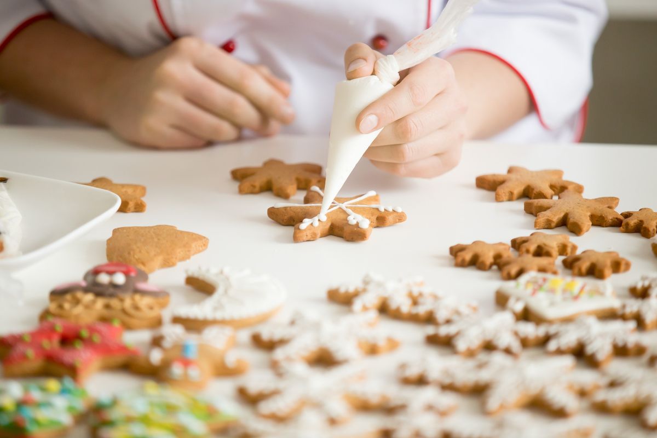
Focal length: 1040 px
the snowflake-shaped cookie with white icing @ (324, 338)/the undecorated cookie @ (154, 246) closer to camera - the snowflake-shaped cookie with white icing
the decorated cookie @ (401, 300) observed depth - 555 mm
distance from the decorated cookie @ (401, 300) to the snowflake-shaped cookie with white icing @ (324, 338) - 60 mm
the decorated cookie @ (401, 300) len - 80 mm
